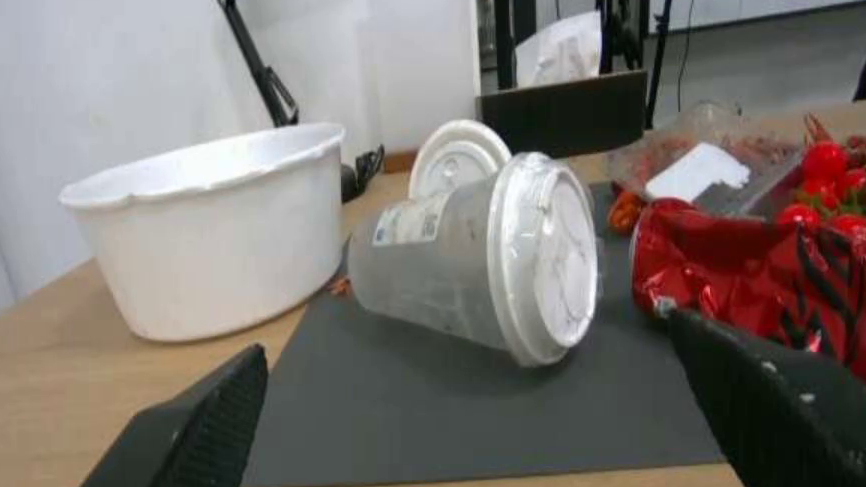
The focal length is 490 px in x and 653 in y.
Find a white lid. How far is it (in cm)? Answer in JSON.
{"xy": [463, 152], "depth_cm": 36.5}
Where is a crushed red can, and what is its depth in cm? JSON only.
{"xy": [806, 287], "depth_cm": 21.1}
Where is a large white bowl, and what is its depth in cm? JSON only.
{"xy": [213, 234], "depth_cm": 32.8}
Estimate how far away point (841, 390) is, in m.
0.08
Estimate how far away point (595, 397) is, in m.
0.24
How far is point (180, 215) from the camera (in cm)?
31.6
